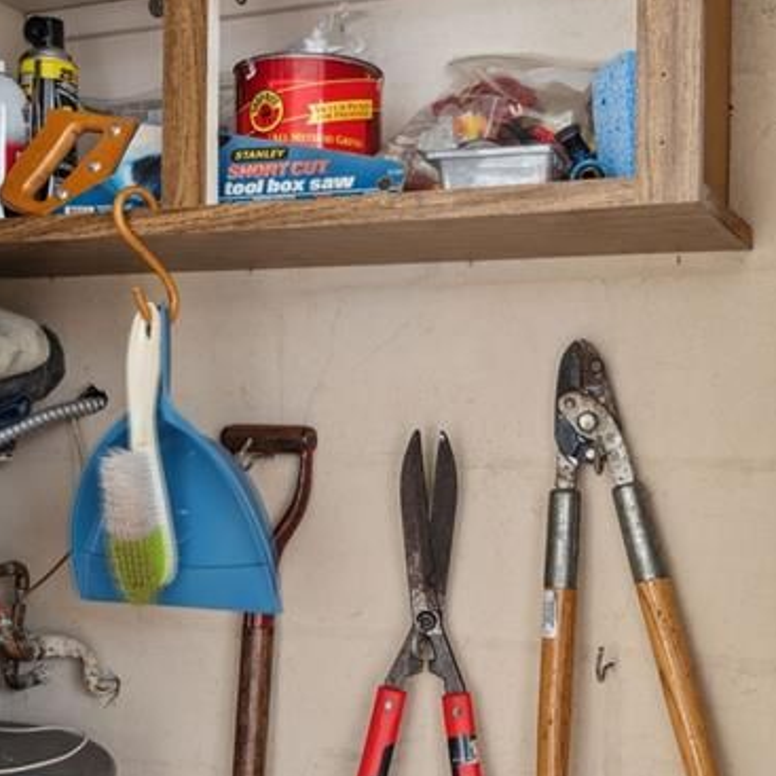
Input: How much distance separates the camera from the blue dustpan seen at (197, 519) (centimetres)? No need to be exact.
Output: 152
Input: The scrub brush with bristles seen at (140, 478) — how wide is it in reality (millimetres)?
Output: 66
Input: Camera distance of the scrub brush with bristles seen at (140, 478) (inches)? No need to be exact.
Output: 58
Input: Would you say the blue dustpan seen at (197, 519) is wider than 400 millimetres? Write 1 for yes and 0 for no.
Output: 0
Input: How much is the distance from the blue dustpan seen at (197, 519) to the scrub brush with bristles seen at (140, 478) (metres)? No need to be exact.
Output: 0.08
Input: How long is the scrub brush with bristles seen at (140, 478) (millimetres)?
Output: 296
